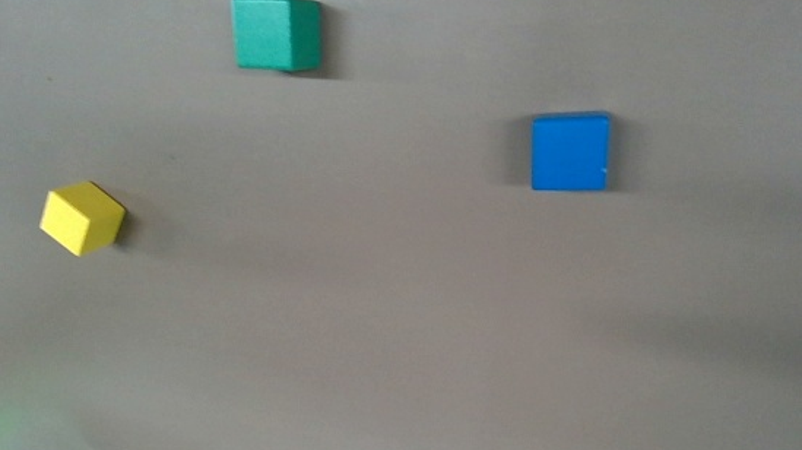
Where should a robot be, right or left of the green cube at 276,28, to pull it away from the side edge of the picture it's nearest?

Right

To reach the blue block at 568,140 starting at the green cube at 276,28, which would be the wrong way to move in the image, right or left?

Left

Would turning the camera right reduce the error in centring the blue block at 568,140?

Yes

